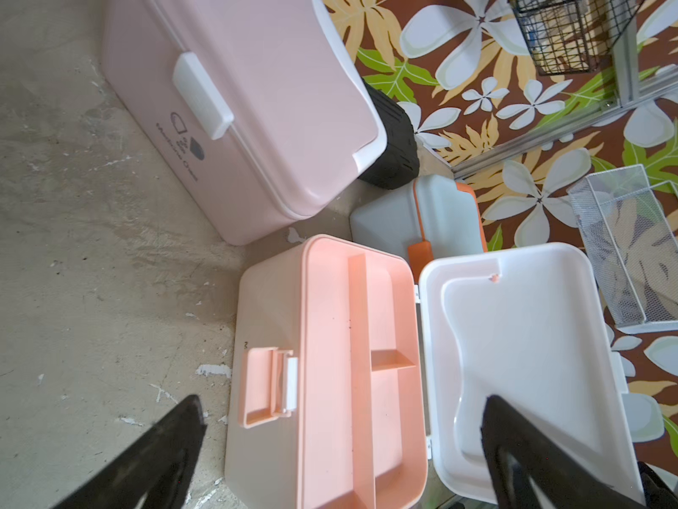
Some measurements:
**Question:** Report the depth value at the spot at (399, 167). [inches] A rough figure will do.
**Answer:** Its depth is about 19 inches.

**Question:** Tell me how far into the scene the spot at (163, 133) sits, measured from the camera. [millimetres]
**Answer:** It's about 262 millimetres away.

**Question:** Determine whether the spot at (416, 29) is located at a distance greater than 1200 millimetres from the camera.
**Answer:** No.

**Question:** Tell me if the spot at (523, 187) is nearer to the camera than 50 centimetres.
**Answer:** No.

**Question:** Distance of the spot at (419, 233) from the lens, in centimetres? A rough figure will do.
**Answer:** 37 centimetres from the camera.

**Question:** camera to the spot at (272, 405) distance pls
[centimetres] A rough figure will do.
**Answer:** Roughly 20 centimetres from the viewpoint.

